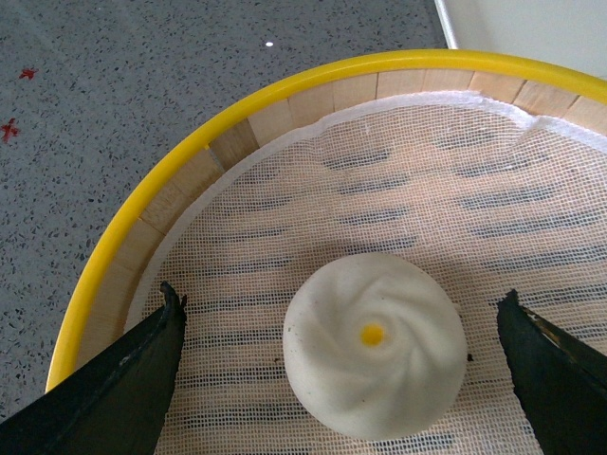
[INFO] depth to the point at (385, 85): 0.14 m
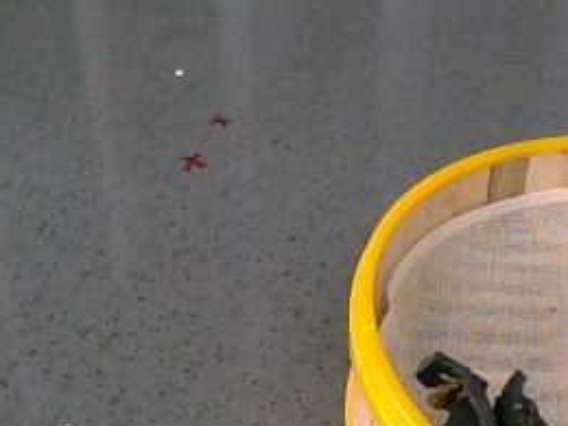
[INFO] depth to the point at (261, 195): 0.44 m
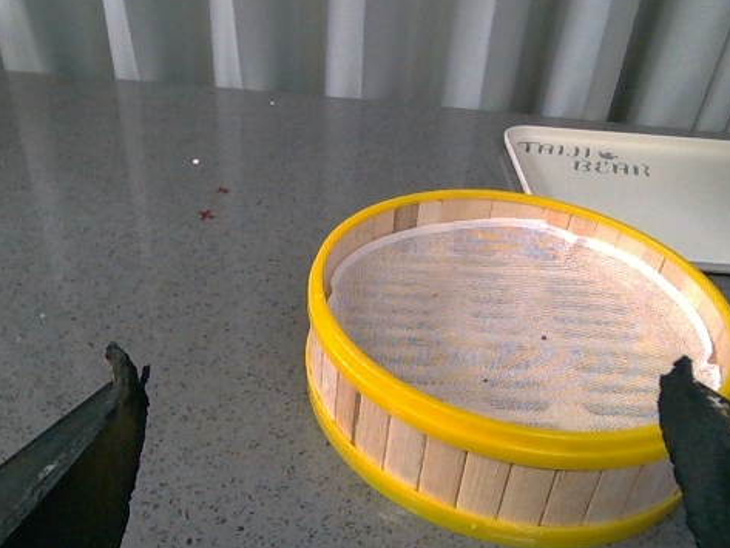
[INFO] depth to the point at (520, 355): 0.34 m
